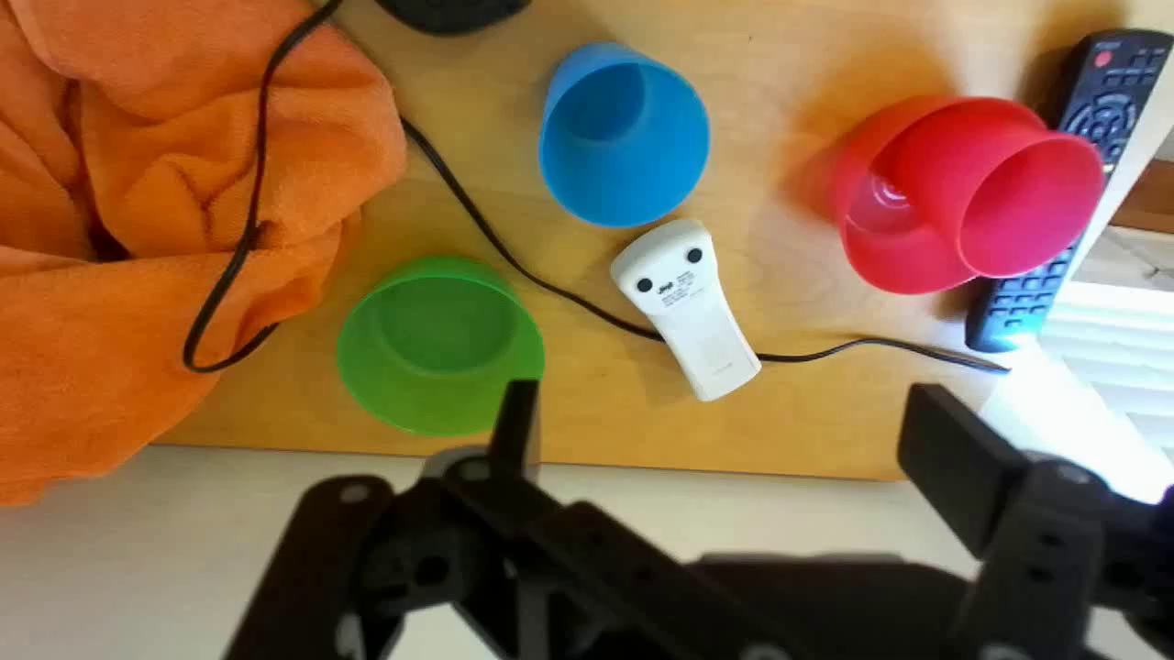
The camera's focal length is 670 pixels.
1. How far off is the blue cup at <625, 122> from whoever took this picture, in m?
Estimated at 0.376 m.
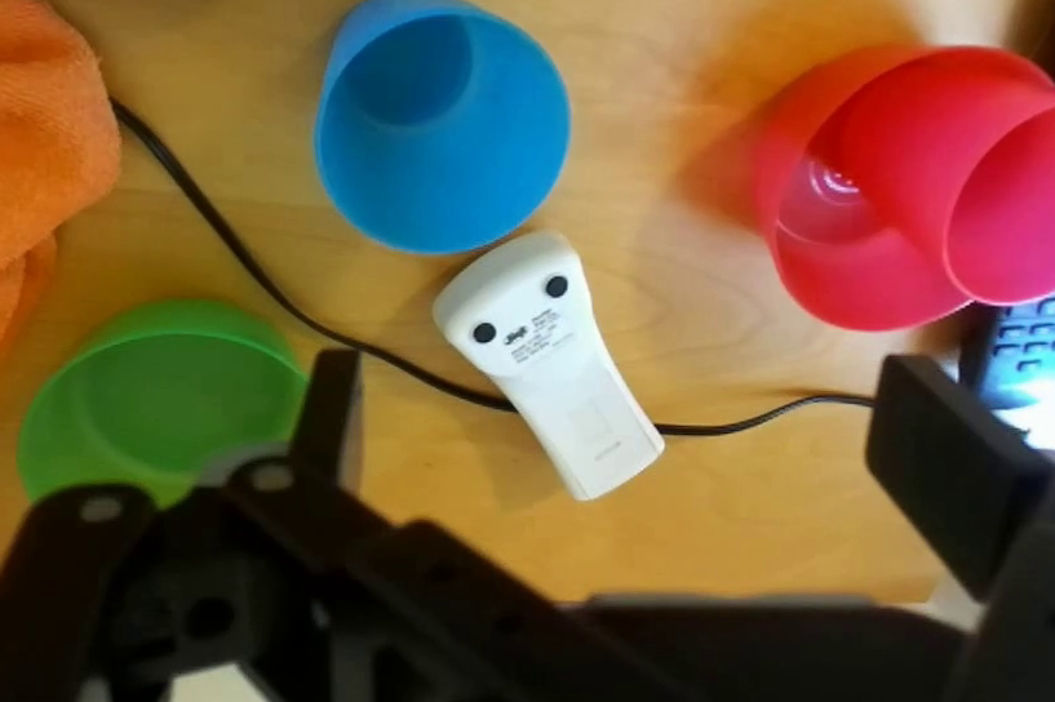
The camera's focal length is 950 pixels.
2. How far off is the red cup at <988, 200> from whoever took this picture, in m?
Estimated at 0.380 m.
